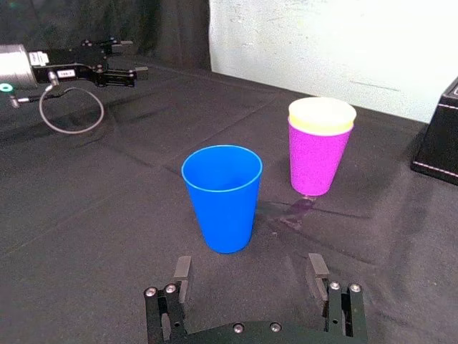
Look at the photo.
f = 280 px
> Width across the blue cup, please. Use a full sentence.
The width of the blue cup is 2.0 inches.
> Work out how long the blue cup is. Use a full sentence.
The estimated length of the blue cup is 3.7 inches.
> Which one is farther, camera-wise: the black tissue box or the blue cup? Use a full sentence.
Between the black tissue box and the blue cup, the object deeper in the scene is the black tissue box.
